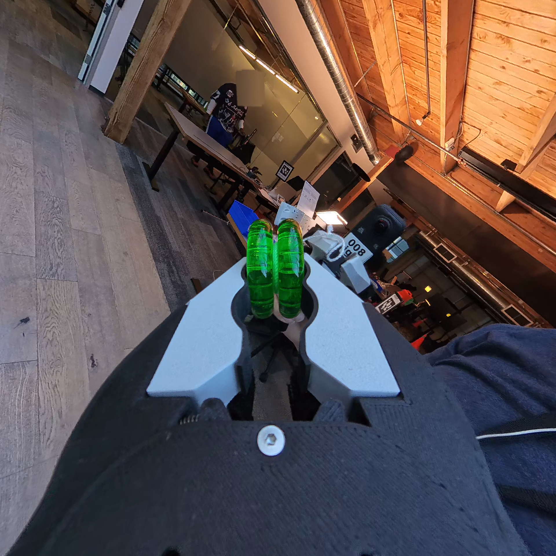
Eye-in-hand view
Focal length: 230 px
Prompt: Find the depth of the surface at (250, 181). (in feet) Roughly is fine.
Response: 10

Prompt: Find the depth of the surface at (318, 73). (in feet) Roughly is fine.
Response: 15

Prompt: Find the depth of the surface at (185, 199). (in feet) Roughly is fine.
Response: 10

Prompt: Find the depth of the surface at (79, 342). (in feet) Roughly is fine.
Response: 4

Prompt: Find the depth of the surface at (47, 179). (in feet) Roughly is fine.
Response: 5

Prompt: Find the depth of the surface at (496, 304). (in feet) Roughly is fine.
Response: 16

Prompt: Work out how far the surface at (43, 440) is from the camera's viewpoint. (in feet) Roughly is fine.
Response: 3

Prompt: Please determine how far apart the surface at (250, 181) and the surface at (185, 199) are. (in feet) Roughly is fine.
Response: 3

